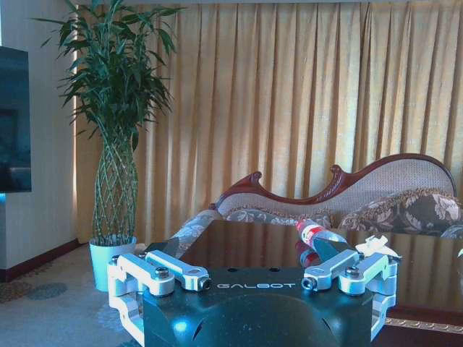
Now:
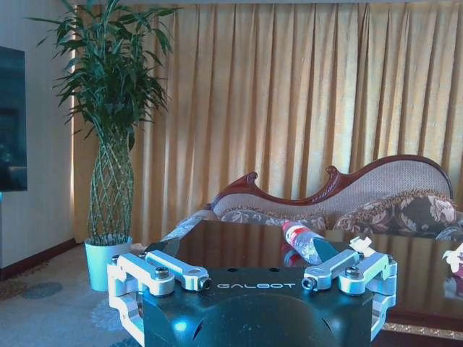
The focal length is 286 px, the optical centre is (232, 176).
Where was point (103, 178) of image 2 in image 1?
[108, 179]
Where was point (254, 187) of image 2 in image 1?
[258, 187]
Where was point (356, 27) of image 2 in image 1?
[358, 27]
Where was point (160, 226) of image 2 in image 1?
[164, 226]
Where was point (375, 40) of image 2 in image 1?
[377, 39]
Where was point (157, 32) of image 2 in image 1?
[160, 31]
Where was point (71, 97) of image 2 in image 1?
[75, 97]
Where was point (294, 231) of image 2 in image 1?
[311, 230]
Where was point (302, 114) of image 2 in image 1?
[305, 114]
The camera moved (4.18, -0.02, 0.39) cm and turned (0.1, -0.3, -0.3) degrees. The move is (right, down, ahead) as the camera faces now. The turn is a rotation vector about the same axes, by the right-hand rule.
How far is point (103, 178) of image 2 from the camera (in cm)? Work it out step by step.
Match in image 1: (108, 179)
Lens distortion: small
With the camera's turn undone = (108, 179) rotated by (-0.1, 0.3, 0.3) degrees = (110, 179)
Parallax in x = 110 - 103 = 7 px, too small to triangulate
Depth by eye ≈ 201.0 cm
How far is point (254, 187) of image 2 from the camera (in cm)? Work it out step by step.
Match in image 1: (258, 187)
Lens distortion: small
With the camera's turn undone = (258, 187) rotated by (-0.1, 0.3, 0.3) degrees = (259, 188)
Parallax in x = 259 - 254 = 5 px, too small to triangulate
Depth by eye ≈ 211.0 cm
